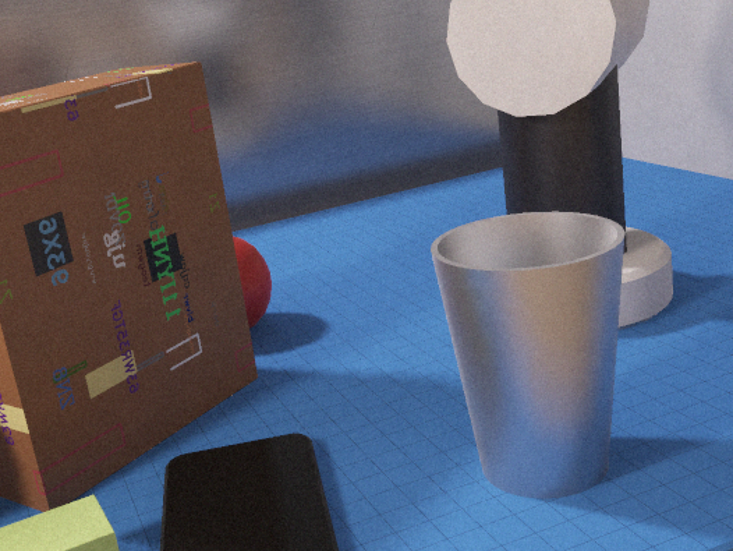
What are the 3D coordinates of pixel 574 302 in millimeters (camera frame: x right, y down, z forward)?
(83, 11, 386)

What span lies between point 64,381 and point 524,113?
0.29 m

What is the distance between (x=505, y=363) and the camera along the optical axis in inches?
15.73

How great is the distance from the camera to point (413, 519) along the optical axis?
1.381 ft

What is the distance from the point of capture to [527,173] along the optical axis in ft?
1.92

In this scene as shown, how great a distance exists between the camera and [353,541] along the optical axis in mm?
410

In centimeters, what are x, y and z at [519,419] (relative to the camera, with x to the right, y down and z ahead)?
(6.5, 6.1, 40.9)

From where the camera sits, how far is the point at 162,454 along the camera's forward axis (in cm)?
50.7

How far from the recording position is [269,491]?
0.44m

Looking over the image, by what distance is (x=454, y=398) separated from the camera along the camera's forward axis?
20.74 inches

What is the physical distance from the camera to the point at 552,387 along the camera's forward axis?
15.74 inches

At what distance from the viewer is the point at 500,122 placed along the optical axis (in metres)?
0.60

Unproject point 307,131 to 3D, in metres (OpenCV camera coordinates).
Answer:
(-0.062, -0.149, 0.988)

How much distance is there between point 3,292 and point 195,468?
127 mm
